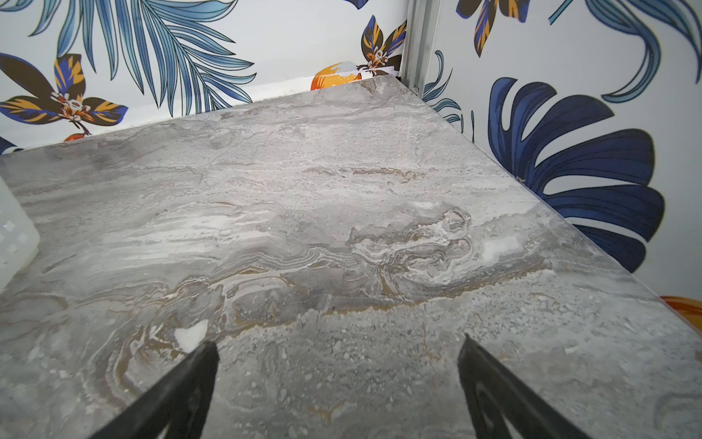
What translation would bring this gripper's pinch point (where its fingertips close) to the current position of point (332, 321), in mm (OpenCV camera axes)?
(-6, 16, 71)

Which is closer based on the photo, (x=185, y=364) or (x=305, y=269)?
(x=185, y=364)

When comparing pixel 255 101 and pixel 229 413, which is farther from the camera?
pixel 255 101

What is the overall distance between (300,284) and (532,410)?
0.479 feet

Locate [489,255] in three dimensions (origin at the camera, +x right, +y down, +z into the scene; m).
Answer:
(0.120, 0.030, 0.196)

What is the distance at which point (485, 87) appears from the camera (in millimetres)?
288

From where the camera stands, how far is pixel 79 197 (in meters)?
0.26

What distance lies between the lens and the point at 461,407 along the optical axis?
13.4cm

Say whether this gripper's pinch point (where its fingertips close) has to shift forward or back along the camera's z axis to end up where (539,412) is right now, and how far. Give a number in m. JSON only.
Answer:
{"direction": "back", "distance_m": 0.034}

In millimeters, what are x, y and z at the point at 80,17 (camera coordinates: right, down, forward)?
(-321, -228, 302)

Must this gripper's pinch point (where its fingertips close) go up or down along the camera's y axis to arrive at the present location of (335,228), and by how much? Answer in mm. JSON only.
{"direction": "up", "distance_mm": 40}

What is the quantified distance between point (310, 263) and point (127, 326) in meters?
0.13

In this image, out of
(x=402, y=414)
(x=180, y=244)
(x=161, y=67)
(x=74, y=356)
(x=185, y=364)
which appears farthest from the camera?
(x=161, y=67)

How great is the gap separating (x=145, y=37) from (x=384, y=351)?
448 mm

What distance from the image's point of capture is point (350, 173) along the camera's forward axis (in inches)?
10.48

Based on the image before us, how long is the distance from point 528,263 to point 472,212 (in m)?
0.06

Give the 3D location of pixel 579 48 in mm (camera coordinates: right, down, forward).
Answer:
(194, -125, 198)

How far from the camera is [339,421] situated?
5.19 inches

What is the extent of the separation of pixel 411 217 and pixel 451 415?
134 mm

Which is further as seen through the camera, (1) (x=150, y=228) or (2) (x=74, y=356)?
(1) (x=150, y=228)

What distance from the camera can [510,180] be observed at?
0.858ft

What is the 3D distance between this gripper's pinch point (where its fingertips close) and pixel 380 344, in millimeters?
71

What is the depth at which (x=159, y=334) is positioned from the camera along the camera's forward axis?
0.16 metres

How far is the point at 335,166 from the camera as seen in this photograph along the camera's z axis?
276 millimetres

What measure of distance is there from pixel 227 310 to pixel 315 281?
64 millimetres

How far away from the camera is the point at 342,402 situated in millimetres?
137

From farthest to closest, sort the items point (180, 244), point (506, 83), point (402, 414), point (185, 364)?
point (506, 83)
point (180, 244)
point (402, 414)
point (185, 364)
